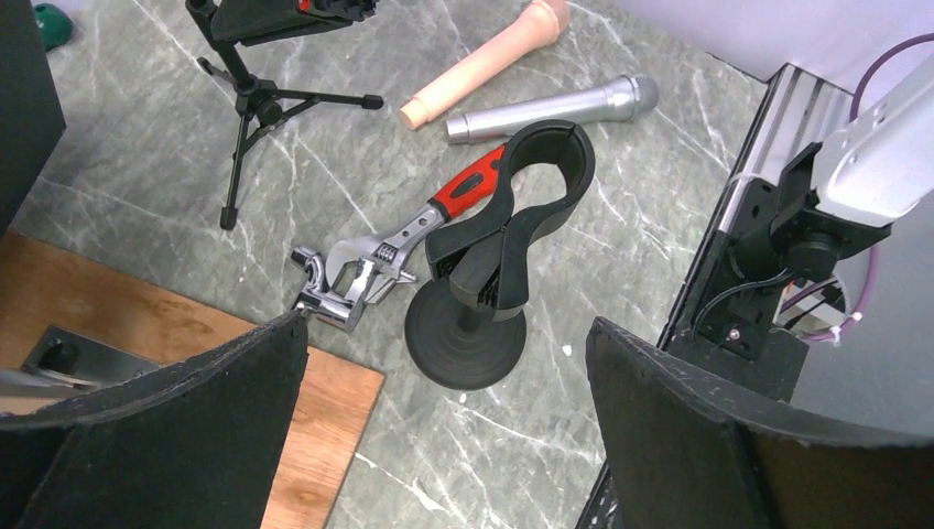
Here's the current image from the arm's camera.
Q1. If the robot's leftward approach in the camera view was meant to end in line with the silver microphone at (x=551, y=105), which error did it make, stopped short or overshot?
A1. overshot

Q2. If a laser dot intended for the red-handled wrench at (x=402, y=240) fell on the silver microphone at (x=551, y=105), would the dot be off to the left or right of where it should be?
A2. right

